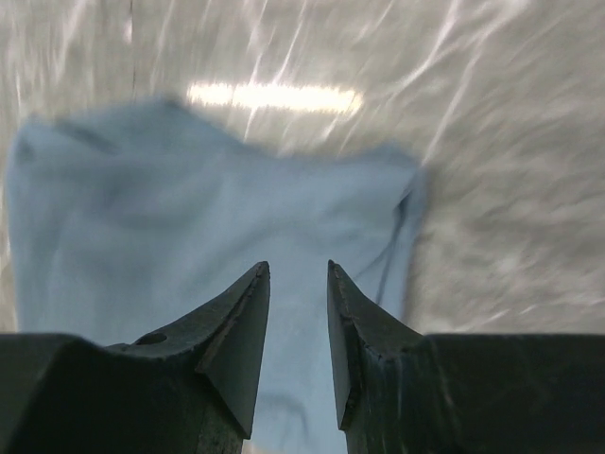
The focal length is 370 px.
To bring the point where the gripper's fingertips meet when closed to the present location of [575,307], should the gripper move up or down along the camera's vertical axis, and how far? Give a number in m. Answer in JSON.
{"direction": "down", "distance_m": 0.028}

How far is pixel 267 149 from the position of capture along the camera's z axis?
0.239 metres

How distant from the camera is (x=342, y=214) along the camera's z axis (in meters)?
0.234

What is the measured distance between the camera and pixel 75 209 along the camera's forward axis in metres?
0.300

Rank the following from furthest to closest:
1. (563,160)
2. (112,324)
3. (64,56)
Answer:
(112,324) > (64,56) > (563,160)

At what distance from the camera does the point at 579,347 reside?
0.108ft

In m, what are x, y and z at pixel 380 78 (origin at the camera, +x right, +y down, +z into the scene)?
(0.040, -0.082, 0.209)

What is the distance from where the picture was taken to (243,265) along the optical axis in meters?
0.264

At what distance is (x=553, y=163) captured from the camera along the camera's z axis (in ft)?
0.635

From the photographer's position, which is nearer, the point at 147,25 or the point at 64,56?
the point at 147,25

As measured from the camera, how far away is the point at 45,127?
0.950 feet

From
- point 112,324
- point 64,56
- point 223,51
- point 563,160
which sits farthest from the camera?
point 112,324

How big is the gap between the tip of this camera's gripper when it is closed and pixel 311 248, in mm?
97

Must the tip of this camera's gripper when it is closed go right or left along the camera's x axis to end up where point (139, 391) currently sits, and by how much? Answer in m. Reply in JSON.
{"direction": "left", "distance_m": 0.017}

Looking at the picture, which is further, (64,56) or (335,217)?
(64,56)

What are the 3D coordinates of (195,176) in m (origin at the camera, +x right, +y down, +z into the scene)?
(-0.080, -0.034, 0.259)

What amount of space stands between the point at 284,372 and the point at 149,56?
0.790ft

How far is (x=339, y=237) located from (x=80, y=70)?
0.734ft

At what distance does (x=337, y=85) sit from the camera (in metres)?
0.217

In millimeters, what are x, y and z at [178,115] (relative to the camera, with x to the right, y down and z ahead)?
(-90, -74, 253)

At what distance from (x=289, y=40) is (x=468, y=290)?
18.3 cm

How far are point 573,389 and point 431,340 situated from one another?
0.012 meters

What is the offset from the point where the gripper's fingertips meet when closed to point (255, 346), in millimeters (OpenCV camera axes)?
(-13, 21, -27)

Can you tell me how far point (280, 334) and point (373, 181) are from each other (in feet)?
0.422

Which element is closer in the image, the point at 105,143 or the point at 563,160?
the point at 563,160

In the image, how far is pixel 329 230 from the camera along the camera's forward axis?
9.41 inches

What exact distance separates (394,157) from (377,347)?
0.541 ft
